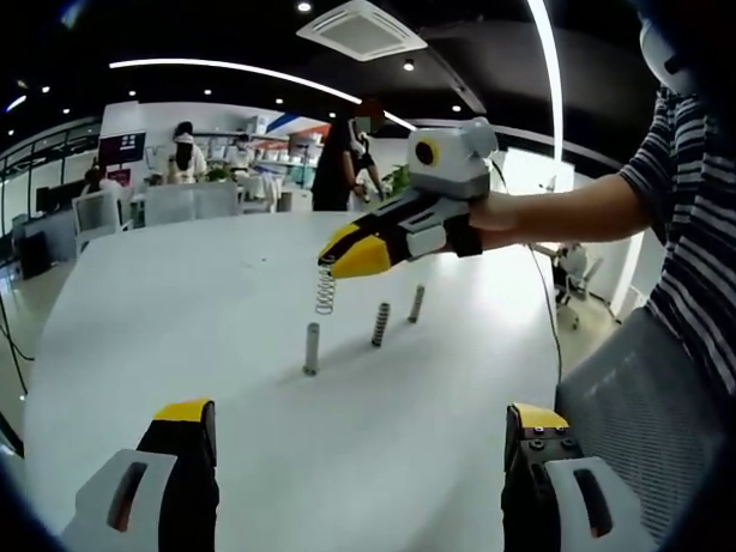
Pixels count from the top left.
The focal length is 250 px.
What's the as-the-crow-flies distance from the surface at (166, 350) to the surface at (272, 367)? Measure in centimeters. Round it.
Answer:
I'd say 14 cm.
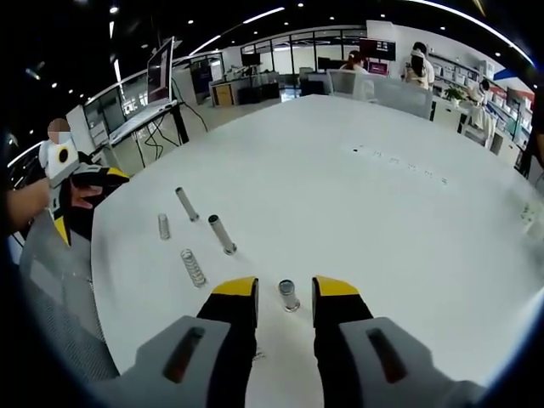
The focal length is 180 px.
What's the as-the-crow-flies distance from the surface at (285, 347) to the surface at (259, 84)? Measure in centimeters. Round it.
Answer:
I'd say 539 cm.
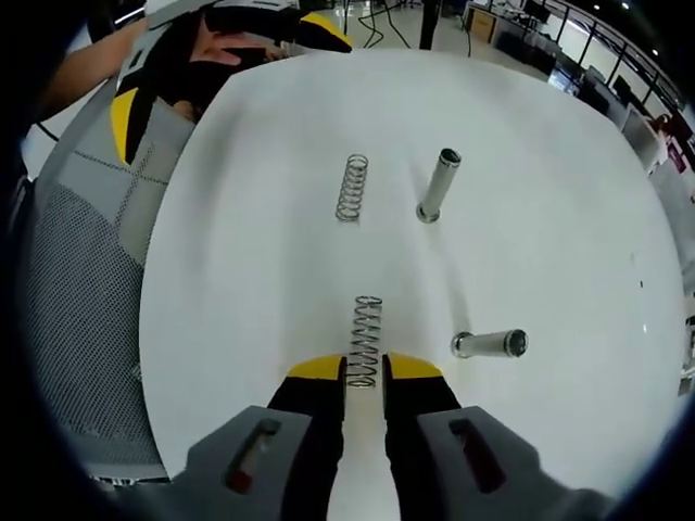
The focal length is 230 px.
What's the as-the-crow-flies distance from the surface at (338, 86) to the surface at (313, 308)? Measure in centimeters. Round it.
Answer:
I'd say 26 cm.
